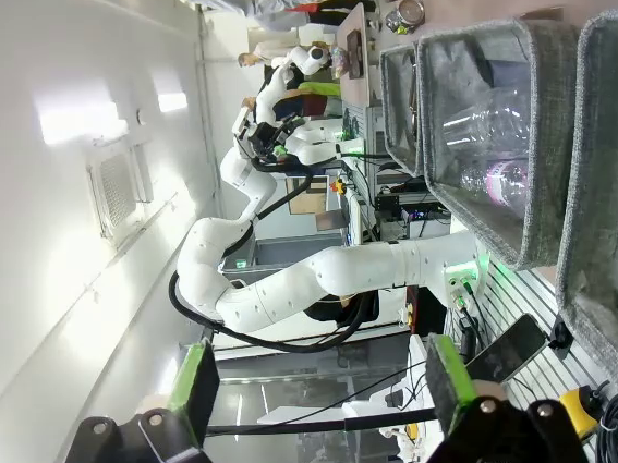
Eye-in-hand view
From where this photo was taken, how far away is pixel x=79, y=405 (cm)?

Approximately 190.2 centimeters.

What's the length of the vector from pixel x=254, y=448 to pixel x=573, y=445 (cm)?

Roughly 348.5 centimeters.

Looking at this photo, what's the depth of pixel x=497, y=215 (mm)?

The depth is 437 millimeters.

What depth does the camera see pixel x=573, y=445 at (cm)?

About 6.9 centimeters.

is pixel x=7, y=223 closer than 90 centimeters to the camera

No

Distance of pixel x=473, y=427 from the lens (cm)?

8.3 centimeters, roughly.

